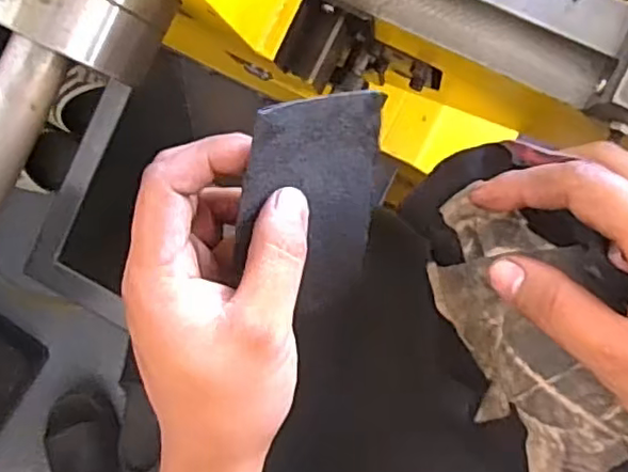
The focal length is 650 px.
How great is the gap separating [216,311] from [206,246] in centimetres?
4.8

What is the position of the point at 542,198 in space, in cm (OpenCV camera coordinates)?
(9.2, -1.6, 26.3)

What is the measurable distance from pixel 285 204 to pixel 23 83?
0.417 feet

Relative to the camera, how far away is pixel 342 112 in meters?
0.278

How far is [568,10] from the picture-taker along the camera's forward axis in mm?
310

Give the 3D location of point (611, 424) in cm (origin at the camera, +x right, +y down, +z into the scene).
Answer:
(12.2, 7.6, 27.3)

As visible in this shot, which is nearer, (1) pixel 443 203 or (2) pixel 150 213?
(2) pixel 150 213

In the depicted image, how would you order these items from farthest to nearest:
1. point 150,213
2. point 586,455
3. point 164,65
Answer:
point 164,65
point 586,455
point 150,213

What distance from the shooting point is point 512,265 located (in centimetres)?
26.4

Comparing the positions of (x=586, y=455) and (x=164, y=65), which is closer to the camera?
(x=586, y=455)

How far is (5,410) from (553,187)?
3.305 ft

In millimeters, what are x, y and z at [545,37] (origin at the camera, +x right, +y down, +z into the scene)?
(116, -100, 323)

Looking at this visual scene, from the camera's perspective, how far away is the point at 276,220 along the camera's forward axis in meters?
0.268

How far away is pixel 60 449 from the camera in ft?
3.285

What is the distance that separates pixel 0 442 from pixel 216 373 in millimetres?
944

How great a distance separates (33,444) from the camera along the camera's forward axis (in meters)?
1.027

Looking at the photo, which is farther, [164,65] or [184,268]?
[164,65]

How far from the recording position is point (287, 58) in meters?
0.374

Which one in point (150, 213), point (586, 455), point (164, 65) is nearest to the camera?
point (150, 213)

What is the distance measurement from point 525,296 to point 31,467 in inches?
39.30

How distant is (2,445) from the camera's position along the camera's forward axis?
103.7 cm

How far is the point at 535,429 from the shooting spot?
306 mm

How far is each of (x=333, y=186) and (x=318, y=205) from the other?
0.037 feet
